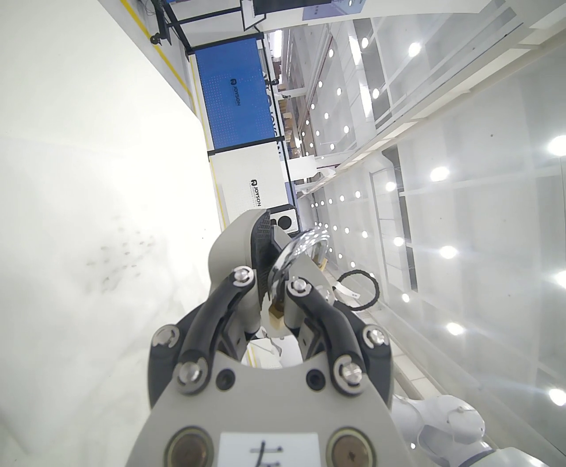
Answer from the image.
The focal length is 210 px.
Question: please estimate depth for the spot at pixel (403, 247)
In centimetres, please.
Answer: The z-distance from the camera to the spot at pixel (403, 247) is 490.4 centimetres.

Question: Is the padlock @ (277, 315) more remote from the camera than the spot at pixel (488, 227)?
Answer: Nope

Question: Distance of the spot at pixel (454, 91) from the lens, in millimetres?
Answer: The camera is separated from the spot at pixel (454, 91) by 2929 millimetres.

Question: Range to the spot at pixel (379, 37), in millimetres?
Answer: The spot at pixel (379, 37) lies at roughly 3995 millimetres from the camera.

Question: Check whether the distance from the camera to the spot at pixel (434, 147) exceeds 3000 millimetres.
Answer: Yep

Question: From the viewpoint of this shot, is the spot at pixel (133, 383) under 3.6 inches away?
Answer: Nope

